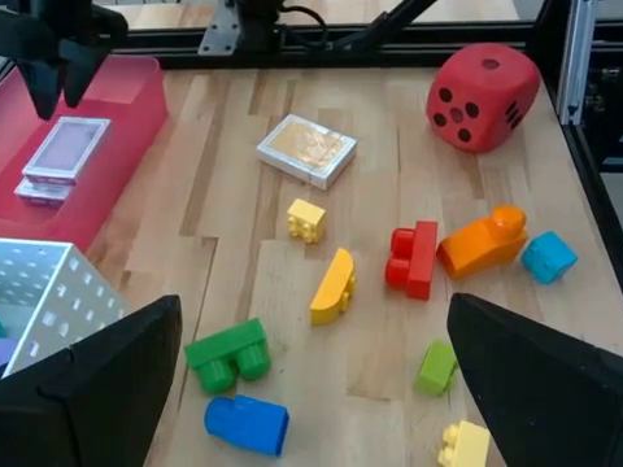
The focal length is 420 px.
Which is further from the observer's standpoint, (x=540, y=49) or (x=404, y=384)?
(x=540, y=49)

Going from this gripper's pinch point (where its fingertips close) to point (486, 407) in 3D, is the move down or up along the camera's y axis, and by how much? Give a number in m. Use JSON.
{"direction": "down", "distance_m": 0.018}

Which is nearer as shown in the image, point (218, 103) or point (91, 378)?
point (91, 378)

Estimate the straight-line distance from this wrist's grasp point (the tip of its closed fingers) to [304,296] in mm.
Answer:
273

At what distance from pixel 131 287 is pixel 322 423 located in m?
0.21

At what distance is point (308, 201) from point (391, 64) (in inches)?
9.82

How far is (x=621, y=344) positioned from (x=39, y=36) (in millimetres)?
530

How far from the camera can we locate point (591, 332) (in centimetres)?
35.6

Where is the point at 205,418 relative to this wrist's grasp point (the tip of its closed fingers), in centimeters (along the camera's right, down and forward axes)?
(-7.9, 11.6, 19.1)

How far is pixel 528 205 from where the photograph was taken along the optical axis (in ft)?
1.42

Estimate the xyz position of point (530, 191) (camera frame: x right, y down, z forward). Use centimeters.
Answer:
(22.0, -4.2, 44.1)

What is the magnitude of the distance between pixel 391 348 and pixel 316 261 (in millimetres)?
104

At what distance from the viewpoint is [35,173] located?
0.43 metres

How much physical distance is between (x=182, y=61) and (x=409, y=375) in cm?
49.6

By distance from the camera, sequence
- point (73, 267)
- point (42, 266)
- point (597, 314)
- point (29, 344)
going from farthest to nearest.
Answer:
point (597, 314)
point (42, 266)
point (73, 267)
point (29, 344)

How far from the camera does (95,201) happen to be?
0.41 metres

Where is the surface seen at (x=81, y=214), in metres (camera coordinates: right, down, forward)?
(-0.225, -0.018, 0.394)

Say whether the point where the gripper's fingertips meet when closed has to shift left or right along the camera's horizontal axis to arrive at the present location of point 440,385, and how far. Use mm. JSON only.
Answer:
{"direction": "right", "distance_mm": 90}

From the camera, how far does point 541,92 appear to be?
0.53 metres

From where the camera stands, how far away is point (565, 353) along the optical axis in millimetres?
75

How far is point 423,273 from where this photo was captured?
0.36 meters

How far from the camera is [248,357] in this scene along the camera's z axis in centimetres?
32.2

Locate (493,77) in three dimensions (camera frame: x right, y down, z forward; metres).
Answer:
(0.177, -0.153, 0.424)

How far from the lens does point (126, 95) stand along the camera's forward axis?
53.5cm

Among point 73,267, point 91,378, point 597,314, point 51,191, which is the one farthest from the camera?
point 51,191

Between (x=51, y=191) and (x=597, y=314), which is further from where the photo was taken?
(x=51, y=191)

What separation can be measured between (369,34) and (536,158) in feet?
0.83
